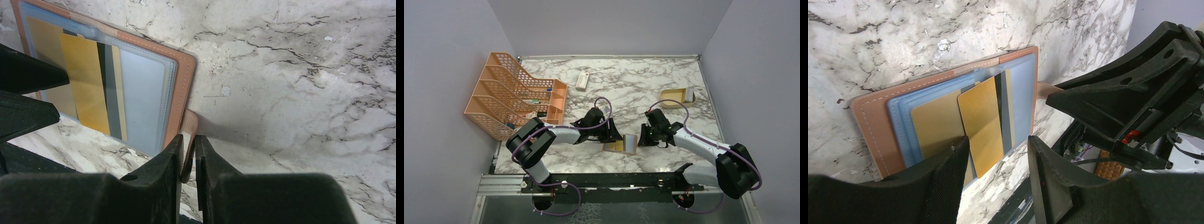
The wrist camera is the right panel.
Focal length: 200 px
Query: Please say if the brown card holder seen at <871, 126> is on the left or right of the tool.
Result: left
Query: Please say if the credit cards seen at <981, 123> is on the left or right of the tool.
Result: left
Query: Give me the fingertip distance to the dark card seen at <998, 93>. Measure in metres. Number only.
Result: 0.041
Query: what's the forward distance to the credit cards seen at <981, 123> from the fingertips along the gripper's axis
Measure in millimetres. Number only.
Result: 18
